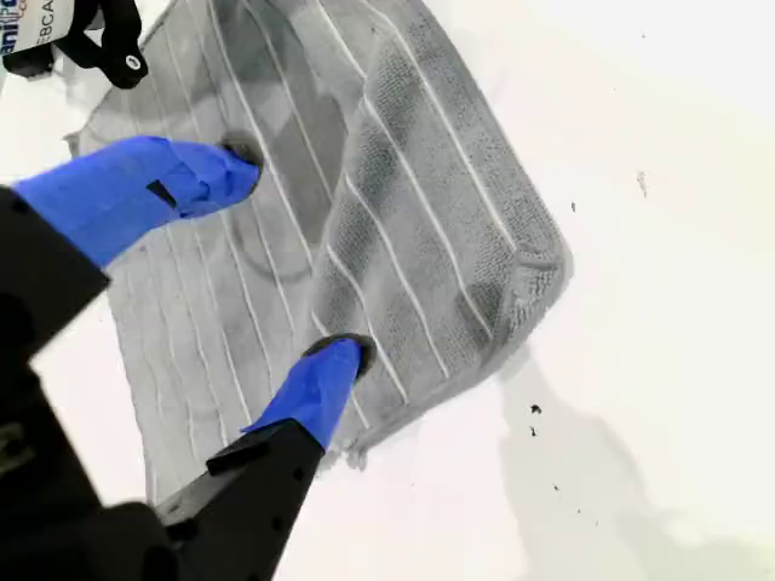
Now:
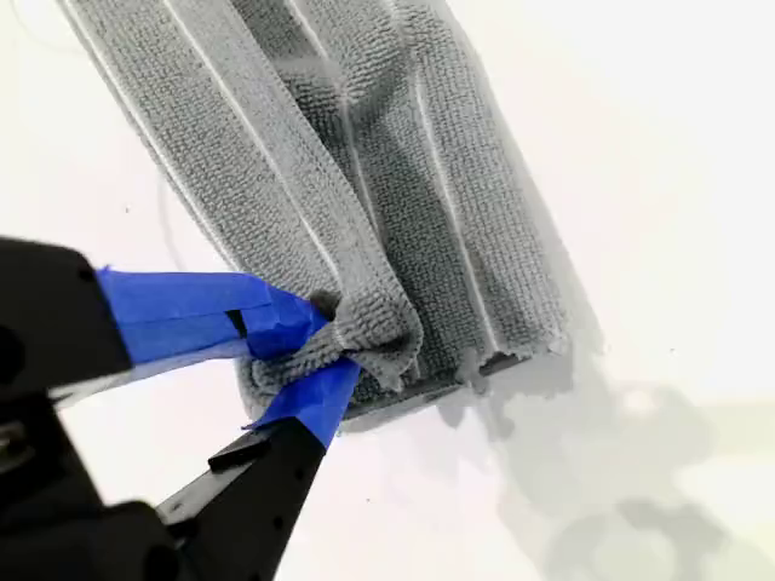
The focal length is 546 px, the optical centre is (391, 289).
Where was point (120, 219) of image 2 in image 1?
[111, 356]
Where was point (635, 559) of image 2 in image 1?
out of view
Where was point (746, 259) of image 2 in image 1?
[466, 481]
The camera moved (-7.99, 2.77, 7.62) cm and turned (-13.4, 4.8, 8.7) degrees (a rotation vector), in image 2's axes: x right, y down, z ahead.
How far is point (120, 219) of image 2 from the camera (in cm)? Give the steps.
Same point in image 1: (111, 356)
Lens distortion: small
Corrected for the turn = (111, 356) rotated by (13.4, -4.8, -8.7) degrees = (58, 275)
Disparity in x = 58 - 120 = -62 px
Pixels from centre = 58 - 391 = -333 px
Depth = (focal length · move right - pixels from centre · move ahead) / disparity = (546 · (-7.99) - (-333) · 7.62) / (-62) = (-4362.54 - (-2537.46)) / (-62) = -1825.08 / (-62) = 29.4 cm
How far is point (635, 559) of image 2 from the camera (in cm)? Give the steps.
Same point in image 1: out of view, so can't triangulate
Depth by eye ≈ 18.1 cm
